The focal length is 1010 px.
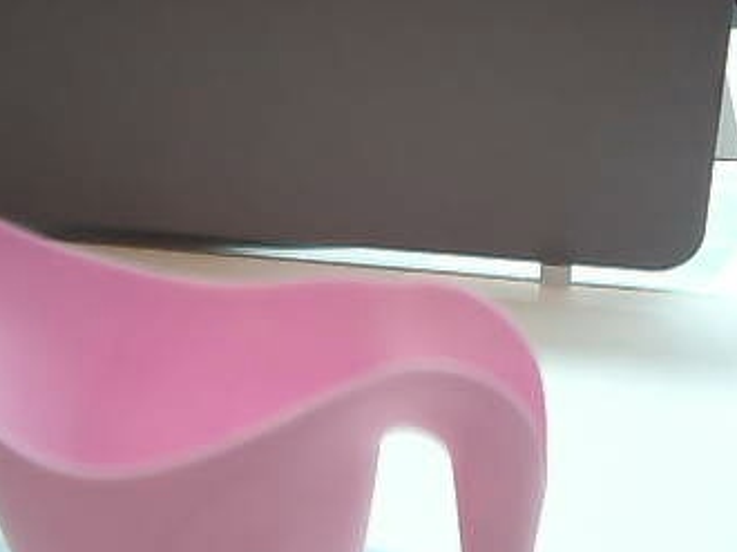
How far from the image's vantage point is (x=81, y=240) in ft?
2.787

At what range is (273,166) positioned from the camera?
2.508 ft

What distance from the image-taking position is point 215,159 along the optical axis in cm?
77.4

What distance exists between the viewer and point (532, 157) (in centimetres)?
71.2

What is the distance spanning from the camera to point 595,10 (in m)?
0.649

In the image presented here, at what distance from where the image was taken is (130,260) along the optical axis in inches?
32.33

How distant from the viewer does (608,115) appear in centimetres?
68.3

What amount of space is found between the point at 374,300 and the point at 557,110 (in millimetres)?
358

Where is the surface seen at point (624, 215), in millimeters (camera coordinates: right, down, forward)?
(181, -43, 719)

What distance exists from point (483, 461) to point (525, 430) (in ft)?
0.067

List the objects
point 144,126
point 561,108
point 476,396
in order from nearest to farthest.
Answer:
point 476,396 → point 561,108 → point 144,126

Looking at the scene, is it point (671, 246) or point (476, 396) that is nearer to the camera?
point (476, 396)

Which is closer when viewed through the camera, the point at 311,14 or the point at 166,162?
the point at 311,14

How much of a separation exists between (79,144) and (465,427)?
56.0cm

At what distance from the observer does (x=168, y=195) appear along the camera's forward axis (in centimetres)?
80.1

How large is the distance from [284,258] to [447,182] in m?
0.159

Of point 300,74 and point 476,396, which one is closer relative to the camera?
point 476,396

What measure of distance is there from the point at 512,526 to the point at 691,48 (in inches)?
16.14

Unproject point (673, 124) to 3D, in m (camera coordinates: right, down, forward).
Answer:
(0.203, -0.101, 0.676)

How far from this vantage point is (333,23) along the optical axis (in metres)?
0.694

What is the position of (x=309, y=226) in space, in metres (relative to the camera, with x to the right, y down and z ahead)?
(-0.046, -0.038, 0.787)

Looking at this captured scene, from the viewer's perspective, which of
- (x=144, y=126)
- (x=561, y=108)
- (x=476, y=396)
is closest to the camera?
(x=476, y=396)

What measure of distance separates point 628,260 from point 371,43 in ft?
0.794
